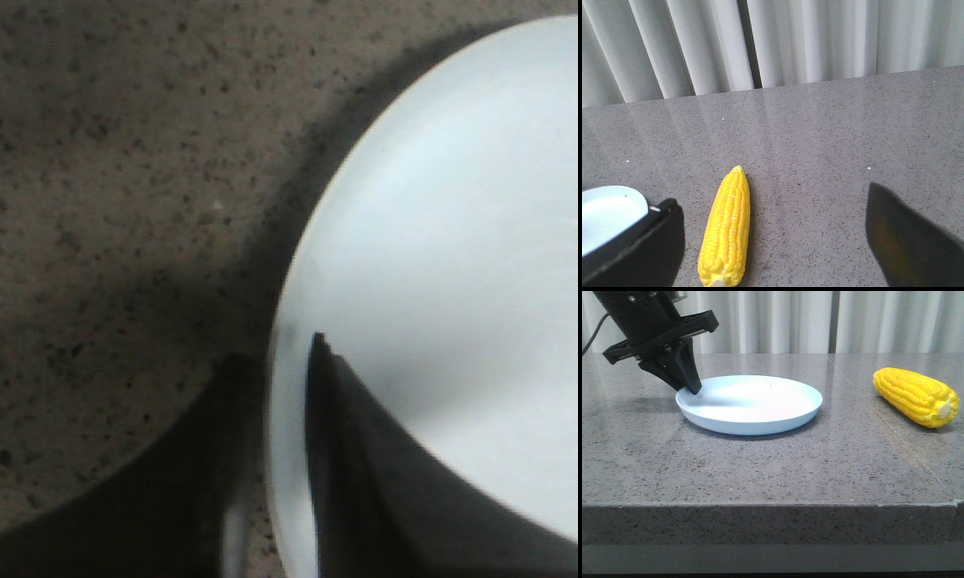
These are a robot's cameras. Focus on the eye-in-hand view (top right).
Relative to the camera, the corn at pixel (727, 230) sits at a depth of 12 inches.
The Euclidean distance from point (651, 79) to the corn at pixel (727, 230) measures 24 inches.
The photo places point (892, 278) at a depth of 4 inches.
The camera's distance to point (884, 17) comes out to 26 inches.
